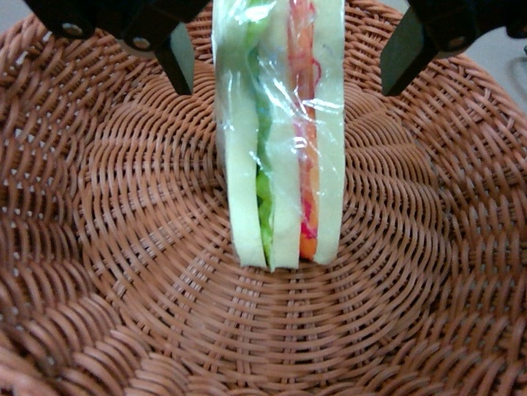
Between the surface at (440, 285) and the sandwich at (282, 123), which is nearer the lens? the sandwich at (282, 123)
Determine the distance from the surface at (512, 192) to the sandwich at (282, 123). 14.0 centimeters
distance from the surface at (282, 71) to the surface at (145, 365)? 12.5 centimeters
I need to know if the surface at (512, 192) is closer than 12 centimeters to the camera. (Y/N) N
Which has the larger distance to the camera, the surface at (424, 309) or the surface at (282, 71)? the surface at (424, 309)
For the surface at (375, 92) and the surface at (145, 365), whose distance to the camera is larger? the surface at (375, 92)
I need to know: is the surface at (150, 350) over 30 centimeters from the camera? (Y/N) N
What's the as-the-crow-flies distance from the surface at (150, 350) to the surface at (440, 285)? 14.9 centimeters
